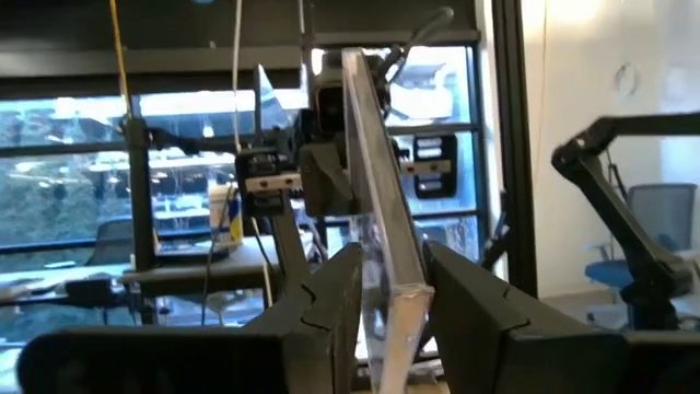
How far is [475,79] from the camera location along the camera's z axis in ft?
10.545

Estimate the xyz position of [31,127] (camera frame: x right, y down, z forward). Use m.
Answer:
(-2.744, -0.622, 2.987)

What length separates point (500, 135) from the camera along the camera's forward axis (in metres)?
0.557

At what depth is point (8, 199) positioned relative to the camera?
9.816 ft

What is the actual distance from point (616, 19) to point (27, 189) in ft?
16.515

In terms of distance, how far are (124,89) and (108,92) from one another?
8.68 inches

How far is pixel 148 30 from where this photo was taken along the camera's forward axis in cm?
287.3

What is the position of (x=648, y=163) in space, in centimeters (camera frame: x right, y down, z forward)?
(232.0, -29.0, 275.6)

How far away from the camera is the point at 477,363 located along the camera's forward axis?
68 mm

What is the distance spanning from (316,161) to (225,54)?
9.964 feet

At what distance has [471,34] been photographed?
2984 mm

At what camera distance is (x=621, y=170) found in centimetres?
286.9

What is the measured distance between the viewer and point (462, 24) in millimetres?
2990

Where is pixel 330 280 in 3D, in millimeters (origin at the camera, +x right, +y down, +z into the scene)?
(-5, 18, 80)

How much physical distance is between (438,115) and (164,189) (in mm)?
2502

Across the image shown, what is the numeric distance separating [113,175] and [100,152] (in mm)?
224

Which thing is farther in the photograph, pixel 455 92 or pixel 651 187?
pixel 455 92

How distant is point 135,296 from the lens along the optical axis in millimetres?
901

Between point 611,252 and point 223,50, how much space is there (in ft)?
11.572
